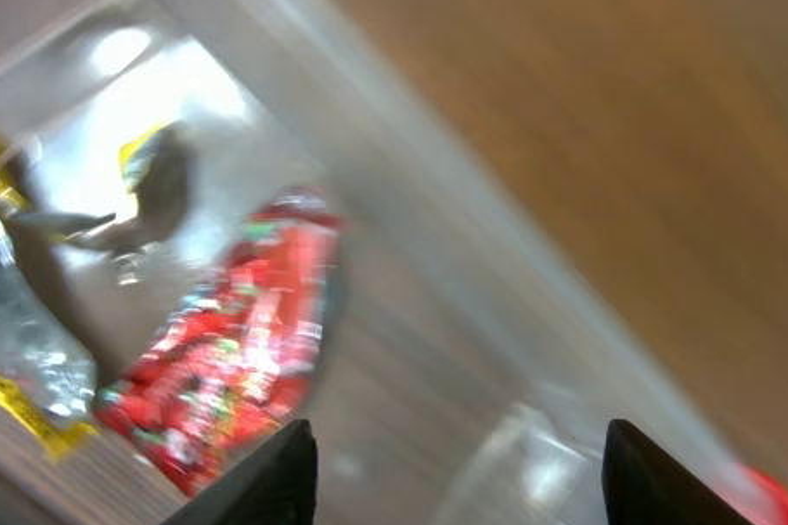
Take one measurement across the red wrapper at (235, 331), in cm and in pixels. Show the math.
Actual size ≈ 5.9 cm
Edge pixels: (191, 294), (307, 391)
Size in pixels = √((307 − 191)² + (391 − 294)²) = 151 px
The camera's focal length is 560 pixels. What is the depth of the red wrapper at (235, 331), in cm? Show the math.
Distance = focal length × actual size ÷ size in pixels = 560 × 5.9 ÷ 151 = 21.9 cm
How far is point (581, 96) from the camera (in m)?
0.281
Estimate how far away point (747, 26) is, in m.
0.316
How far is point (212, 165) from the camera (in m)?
0.223
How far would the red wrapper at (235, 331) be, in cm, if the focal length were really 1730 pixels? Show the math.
Distance = focal length × actual size ÷ size in pixels = 1730 × 5.9 ÷ 151 = 67.6 cm
